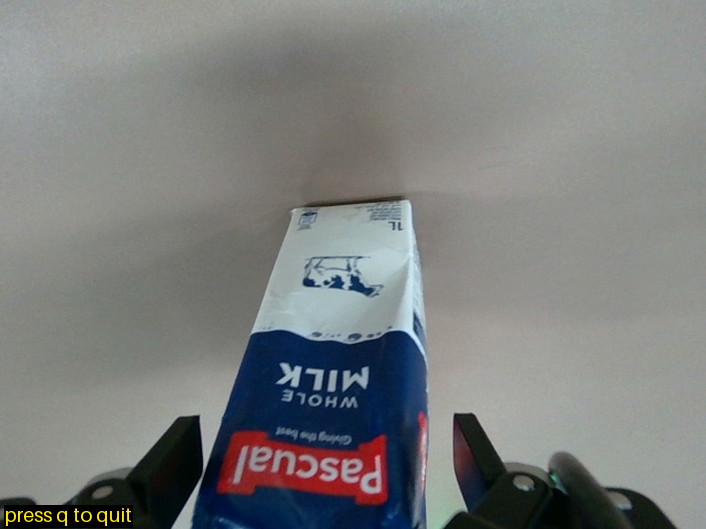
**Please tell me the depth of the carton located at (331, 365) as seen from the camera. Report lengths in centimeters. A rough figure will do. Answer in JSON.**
{"estimate_cm": 16}

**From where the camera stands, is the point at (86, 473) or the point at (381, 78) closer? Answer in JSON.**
{"estimate": "point at (381, 78)"}

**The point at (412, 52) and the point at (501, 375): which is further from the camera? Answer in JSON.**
{"estimate": "point at (501, 375)"}

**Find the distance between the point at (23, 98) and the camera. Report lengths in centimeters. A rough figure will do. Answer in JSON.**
{"estimate_cm": 25}

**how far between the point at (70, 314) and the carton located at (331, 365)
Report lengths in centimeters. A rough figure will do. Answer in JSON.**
{"estimate_cm": 28}

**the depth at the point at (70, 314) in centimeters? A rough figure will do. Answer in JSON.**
{"estimate_cm": 34}

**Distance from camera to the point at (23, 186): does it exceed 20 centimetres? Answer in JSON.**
{"estimate": true}

